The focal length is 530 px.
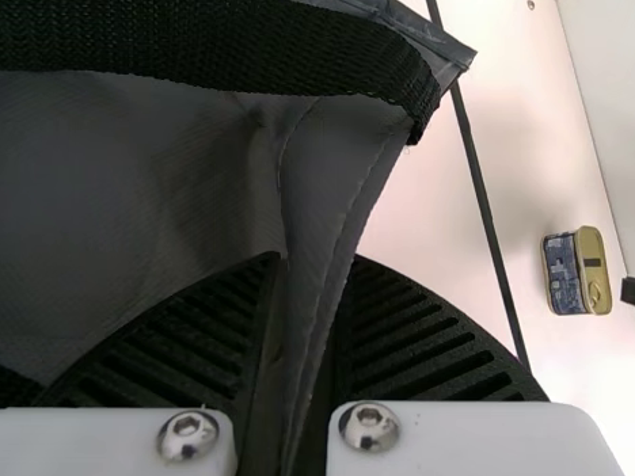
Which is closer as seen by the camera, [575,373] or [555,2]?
[575,373]

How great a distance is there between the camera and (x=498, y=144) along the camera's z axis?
0.579m

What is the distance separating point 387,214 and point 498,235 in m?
0.160

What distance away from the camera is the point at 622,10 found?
675mm

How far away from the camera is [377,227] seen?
1.467 ft

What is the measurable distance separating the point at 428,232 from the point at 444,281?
0.048m

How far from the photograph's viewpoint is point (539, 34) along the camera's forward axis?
0.688 m

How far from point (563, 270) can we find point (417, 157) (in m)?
0.222

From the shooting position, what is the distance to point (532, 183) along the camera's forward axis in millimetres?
607

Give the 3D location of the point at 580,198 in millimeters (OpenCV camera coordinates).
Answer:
(345, -52, 673)

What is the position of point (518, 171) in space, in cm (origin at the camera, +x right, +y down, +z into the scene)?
(23.2, -7.6, 59.4)

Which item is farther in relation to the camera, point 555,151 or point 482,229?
point 555,151

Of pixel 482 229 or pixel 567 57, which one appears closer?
pixel 482 229

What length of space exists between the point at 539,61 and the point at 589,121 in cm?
12.7

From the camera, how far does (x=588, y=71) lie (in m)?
0.719

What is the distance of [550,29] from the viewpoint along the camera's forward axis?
0.711m

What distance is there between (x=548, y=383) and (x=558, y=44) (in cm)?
46.8

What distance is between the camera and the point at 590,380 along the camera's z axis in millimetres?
607

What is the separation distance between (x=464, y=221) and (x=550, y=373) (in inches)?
7.74

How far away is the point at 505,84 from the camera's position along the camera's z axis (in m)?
0.612

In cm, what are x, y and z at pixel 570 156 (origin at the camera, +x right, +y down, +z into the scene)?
(33.4, -10.7, 67.6)
